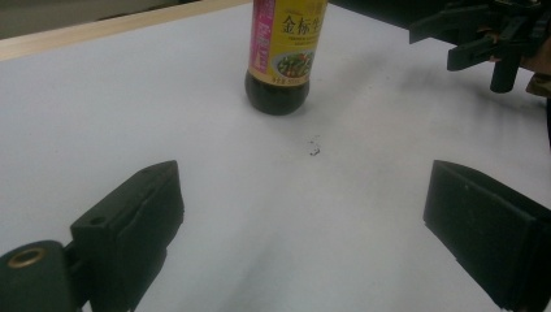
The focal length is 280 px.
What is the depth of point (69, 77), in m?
0.281
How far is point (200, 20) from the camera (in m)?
0.433
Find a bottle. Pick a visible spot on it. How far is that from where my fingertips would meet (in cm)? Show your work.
Where the fingertips would meet: at (299, 174), depth ≈ 11.4 cm
Bottle: at (287, 20), depth ≈ 21.7 cm
Ahead = object depth - fingertip depth = 21.7 - 11.4 = 10.3 cm
Right of the fingertips ≈ 0.0 cm
Down from the fingertips ≈ -11.3 cm
Total distance = sqrt(ahead^2 + right^2 + down^2) = sqrt(10.3^2 + 0.0^2 + (-11.3)^2) = 15.3 cm
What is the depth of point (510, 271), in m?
0.066
